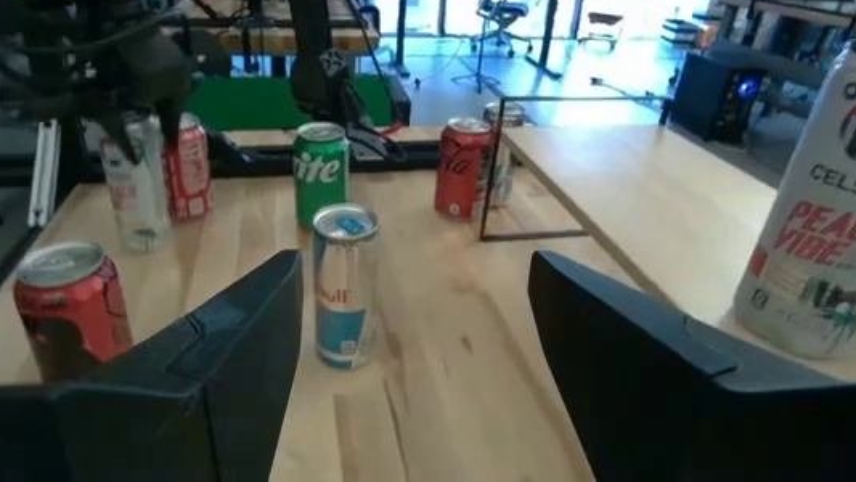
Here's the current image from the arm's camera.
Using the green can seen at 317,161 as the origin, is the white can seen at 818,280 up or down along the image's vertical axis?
down
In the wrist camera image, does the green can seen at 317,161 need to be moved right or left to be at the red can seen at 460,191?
right
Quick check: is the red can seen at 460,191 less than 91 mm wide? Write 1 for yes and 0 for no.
1
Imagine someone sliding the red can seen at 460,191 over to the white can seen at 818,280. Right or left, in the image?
right
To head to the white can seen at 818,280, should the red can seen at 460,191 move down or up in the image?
down
